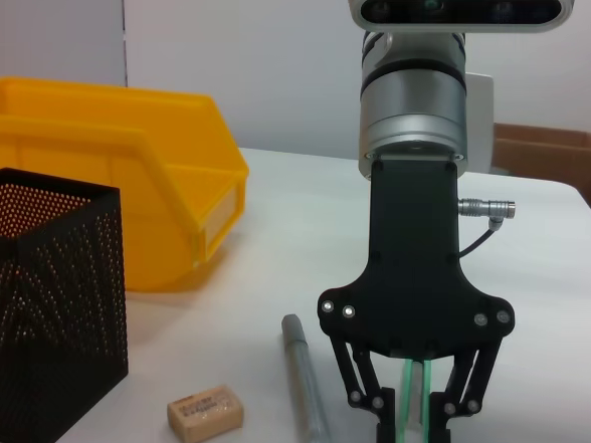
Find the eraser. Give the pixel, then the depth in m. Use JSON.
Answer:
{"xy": [205, 415], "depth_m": 0.300}

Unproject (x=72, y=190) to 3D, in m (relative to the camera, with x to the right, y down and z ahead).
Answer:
(-0.114, -0.016, 0.315)

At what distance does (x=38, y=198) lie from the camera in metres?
0.326

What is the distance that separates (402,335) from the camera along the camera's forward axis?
25.6 cm

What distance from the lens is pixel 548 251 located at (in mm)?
553

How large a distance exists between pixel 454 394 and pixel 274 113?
67.0 centimetres

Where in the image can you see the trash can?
(114, 179)

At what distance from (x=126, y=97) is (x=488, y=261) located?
13.16 inches

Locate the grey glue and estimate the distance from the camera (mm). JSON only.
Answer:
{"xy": [304, 390], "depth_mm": 324}

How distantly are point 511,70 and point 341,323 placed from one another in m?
2.569

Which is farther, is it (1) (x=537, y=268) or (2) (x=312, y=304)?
(1) (x=537, y=268)

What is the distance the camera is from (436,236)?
0.859 ft

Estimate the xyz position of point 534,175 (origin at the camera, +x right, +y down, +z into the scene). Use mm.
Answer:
(963, -187, 2487)

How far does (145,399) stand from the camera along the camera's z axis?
329mm

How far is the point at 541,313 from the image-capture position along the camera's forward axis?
1.457ft

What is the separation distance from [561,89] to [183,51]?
7.212 ft

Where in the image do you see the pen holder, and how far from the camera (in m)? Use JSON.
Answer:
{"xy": [42, 299], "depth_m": 0.268}

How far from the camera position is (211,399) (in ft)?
1.021

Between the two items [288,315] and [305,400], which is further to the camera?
[288,315]

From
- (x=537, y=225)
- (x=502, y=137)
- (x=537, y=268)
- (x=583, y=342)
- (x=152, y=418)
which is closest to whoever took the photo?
(x=152, y=418)

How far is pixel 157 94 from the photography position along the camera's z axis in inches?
20.06
